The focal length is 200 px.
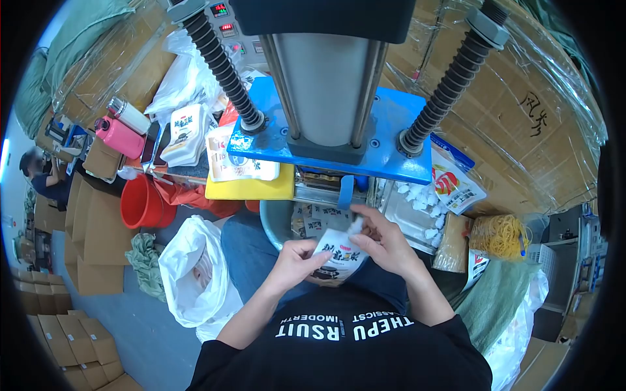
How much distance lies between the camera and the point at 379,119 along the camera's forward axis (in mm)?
207

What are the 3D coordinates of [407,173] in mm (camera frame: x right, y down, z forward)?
(104, -20, 191)

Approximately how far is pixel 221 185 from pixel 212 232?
1.050ft

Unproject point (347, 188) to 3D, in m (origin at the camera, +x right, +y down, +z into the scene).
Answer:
(0.074, -0.006, 0.371)

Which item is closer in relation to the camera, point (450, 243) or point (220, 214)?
point (450, 243)

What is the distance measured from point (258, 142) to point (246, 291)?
40.1 centimetres

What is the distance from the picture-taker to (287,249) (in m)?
0.319

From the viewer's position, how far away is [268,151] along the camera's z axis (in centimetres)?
20.9

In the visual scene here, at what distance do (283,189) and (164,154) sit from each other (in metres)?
0.349

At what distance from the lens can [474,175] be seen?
253 millimetres

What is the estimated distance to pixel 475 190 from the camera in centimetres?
27.4

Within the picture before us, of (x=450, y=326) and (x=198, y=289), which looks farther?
(x=198, y=289)

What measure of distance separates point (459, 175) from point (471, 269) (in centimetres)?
22.5

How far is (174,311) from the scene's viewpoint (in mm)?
531

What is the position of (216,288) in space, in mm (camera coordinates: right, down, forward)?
(-334, 355, 618)

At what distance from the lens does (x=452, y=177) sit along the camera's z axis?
0.294 m

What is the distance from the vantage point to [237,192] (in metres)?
0.423

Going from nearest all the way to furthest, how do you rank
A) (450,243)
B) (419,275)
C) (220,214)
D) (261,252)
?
(419,275) → (450,243) → (261,252) → (220,214)

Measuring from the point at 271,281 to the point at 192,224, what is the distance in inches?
20.87

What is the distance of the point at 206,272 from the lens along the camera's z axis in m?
0.881

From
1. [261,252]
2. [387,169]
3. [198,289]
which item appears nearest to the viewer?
[387,169]

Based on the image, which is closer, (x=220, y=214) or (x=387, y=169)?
(x=387, y=169)

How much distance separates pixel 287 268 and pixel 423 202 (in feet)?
1.014
